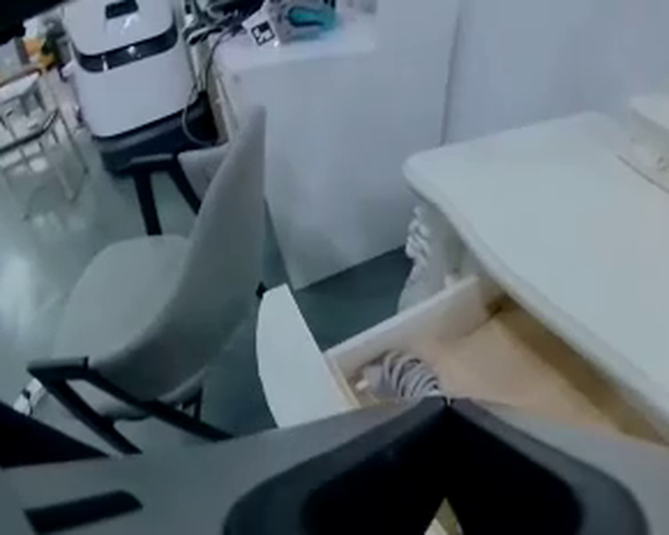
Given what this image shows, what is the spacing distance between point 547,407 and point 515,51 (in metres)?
0.701

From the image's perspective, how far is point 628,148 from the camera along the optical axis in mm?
314

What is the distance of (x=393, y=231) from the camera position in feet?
3.873

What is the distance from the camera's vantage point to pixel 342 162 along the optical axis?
3.064 ft

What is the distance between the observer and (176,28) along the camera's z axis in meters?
1.689

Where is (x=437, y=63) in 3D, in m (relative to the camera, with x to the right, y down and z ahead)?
(0.247, -0.544, 0.803)

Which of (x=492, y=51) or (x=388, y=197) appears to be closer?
(x=492, y=51)

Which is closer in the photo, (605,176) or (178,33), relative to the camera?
(605,176)

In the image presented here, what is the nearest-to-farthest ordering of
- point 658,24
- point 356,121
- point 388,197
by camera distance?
point 658,24 < point 356,121 < point 388,197

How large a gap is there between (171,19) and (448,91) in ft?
5.561

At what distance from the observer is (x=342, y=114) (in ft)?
2.738

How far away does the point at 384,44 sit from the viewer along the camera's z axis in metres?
0.732

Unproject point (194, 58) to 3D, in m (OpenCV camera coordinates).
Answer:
(-0.823, -1.094, 1.756)

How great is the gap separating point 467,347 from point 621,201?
9.13 inches

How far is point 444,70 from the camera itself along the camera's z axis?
0.821m

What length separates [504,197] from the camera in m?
0.309

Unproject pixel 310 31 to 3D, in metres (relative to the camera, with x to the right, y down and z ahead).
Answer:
(-0.094, -0.593, 0.796)

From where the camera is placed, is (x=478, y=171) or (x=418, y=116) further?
(x=418, y=116)

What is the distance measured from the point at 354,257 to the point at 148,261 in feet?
2.070

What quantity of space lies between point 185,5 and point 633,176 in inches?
86.40

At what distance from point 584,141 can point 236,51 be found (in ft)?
2.632

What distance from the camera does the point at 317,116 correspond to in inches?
32.17

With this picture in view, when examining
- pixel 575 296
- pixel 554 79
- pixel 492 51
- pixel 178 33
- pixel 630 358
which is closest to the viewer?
pixel 630 358
